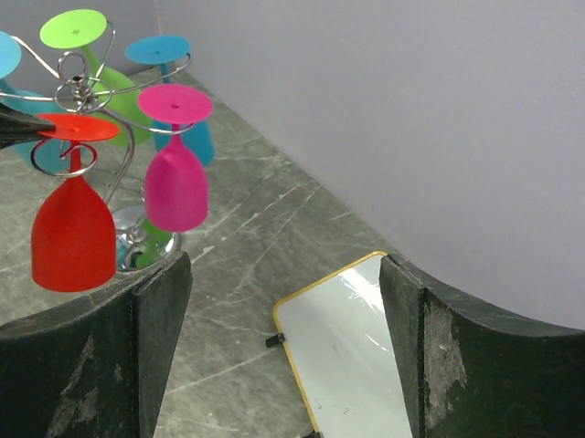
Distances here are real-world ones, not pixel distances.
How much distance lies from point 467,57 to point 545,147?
0.478ft

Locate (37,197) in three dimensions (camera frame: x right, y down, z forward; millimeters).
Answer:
(-483, -35, 656)

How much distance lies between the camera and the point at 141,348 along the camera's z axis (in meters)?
0.10

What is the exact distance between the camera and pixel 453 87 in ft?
1.57

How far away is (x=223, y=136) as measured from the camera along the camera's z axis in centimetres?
82.5

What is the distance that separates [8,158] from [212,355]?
557 millimetres

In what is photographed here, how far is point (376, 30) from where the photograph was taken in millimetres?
512

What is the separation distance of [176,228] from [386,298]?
37.5 centimetres

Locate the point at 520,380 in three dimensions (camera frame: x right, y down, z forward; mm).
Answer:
(38, 28, 61)

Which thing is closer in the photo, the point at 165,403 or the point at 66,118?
the point at 66,118

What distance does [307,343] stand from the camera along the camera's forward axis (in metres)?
0.55

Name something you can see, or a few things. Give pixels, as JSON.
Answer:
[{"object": "pink glass", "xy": [175, 187]}]

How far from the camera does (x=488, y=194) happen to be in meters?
0.53

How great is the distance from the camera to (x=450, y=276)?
0.67 m

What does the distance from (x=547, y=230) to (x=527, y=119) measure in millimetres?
161

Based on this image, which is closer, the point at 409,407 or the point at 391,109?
the point at 409,407

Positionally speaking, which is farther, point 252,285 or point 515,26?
point 252,285

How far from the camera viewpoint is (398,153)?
1.980 ft
